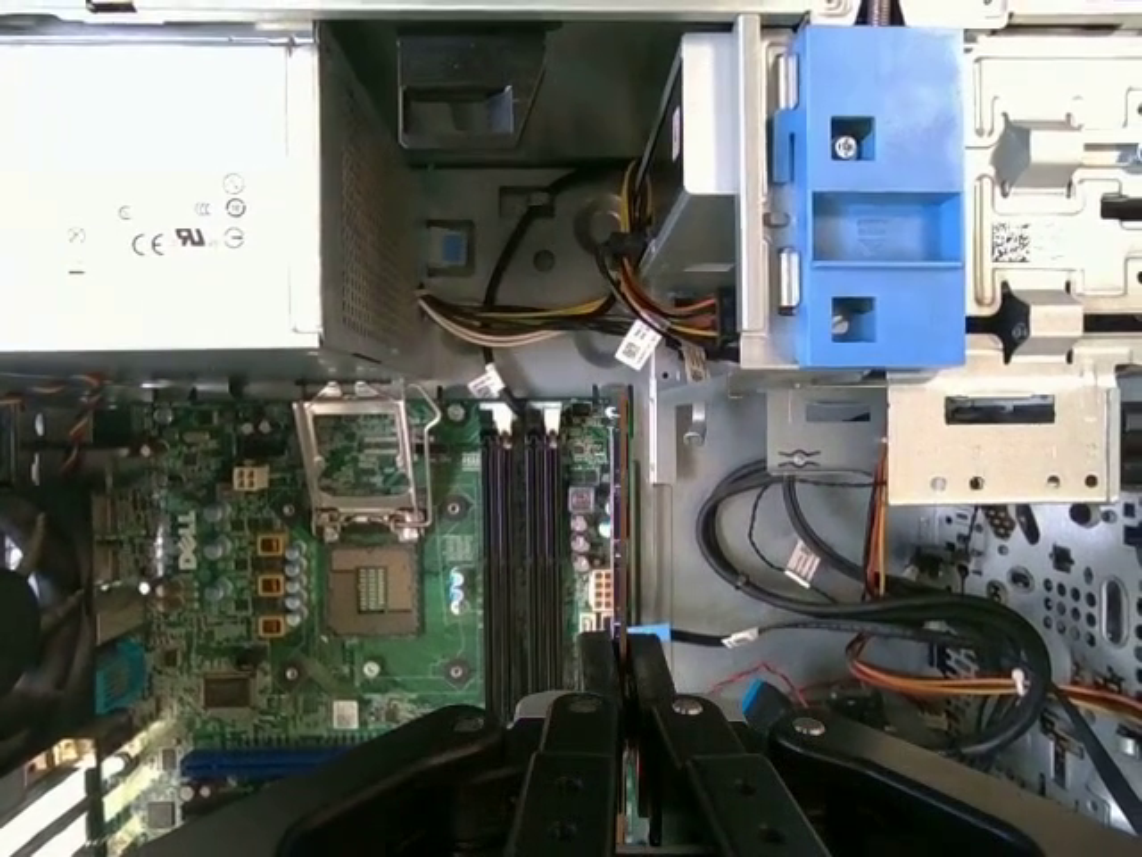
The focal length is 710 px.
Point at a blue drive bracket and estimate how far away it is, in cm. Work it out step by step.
Pixel: (869, 141)
Edge pixels: (778, 197), (964, 197)
Apparent size = 964 - 778 = 186 px
True size: about 4.4 cm
Distance = focal length * true size / apparent size = 710 * 4.4 / 186 = 16.8 cm
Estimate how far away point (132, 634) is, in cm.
31.5
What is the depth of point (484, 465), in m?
0.315
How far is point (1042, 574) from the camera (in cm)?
26.7
